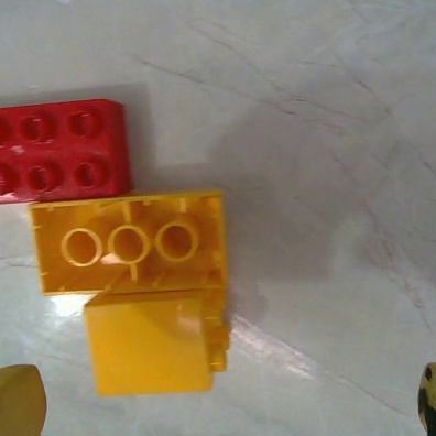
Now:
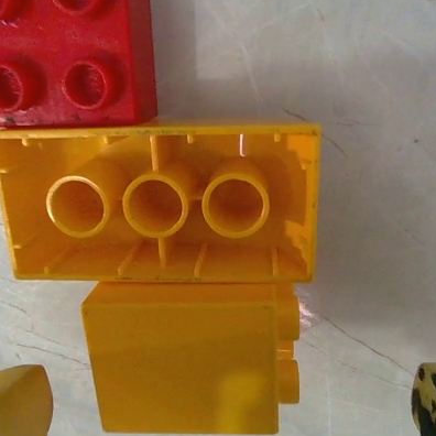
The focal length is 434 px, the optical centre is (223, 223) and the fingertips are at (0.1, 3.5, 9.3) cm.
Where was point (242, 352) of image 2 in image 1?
[183, 333]
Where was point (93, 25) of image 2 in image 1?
[90, 142]
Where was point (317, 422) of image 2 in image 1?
[257, 405]
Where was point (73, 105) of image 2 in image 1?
[78, 187]
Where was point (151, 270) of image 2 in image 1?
[127, 285]
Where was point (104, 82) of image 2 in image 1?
[97, 173]
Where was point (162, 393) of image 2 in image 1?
[134, 365]
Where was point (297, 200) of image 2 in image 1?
[217, 237]
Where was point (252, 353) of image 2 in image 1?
[191, 333]
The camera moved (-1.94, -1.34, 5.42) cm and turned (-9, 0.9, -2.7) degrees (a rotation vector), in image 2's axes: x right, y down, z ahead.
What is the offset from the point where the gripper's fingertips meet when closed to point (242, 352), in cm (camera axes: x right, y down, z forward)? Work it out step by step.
In image 1: (183, 333)
Lens distortion: small
Without the rotation = (183, 333) rotated by (9, -0.9, 2.7) degrees = (174, 261)
Parallax in y = 261 - 352 = -91 px
Pixels from centre = 261 - 223 = 38 px
Depth = (focal length × move down - pixels from centre × move ahead) / parallax = (434 × (-1.34) - 38 × 5.42) / (-91) = (-581.56 - 205.96) / (-91) = -787.52 / (-91) = 8.7 cm
Right of the camera = (x - centre x) × depth / focal length = (242 - 223) × 8.7 / 434 = 0.4 cm
Down from the camera = (y - centre y) × depth / focal length = (352 - 223) × 8.7 / 434 = 2.6 cm
From the fingertips = (right, down, depth) - fingertips = (0.4, 2.6, 8.7) - (0.1, 3.5, 9.3) = (0.3, -0.9, -0.6) cm
Would the fingertips close on that exact spot? maybe
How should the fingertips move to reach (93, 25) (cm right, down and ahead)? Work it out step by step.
In image 1: (90, 142)
Lens distortion: small
Without the rotation = (90, 142) rotated by (9, -0.9, 2.7) degrees = (82, 61)
Parallax in y = 61 - 25 = 36 px
Pixels from centre = 61 - 223 = -162 px
Depth = (focal length × move down - pixels from centre × move ahead) / parallax = (434 × (-1.34) - (-162) × 5.42) / 36 = (-581.56 - (-878.04)) / 36 = 296.48 / 36 = 8.2 cm
Right of the camera = (x - centre x) × depth / focal length = (93 - 223) × 8.2 / 434 = -2.5 cm
Down from the camera = (y - centre y) × depth / focal length = (25 - 223) × 8.2 / 434 = -3.7 cm
From the fingertips = (right, down, depth) - fingertips = (-2.5, -3.7, 8.2) - (0.1, 3.5, 9.3) = (-2.6, -7.2, -1.1) cm
Would the fingertips close on that exact spot? no
